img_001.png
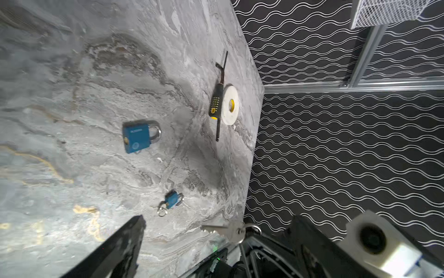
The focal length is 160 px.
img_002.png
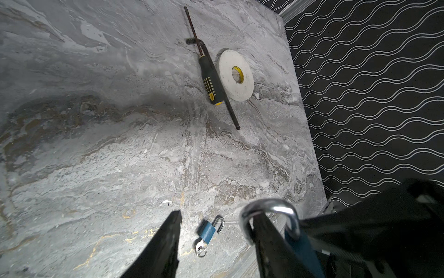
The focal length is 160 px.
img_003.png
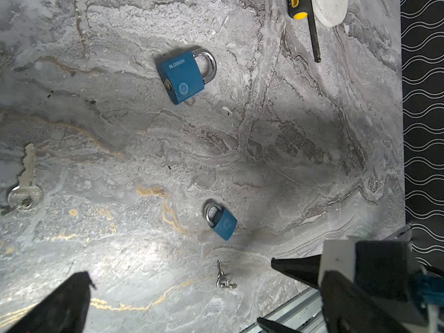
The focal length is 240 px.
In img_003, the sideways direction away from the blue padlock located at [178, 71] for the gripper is right.
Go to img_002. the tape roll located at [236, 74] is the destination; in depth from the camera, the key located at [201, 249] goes farther
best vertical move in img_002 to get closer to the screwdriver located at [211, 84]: up
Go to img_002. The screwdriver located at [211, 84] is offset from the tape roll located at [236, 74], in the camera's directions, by 5.9 cm to the left, 4.6 cm down and 8.3 cm back.
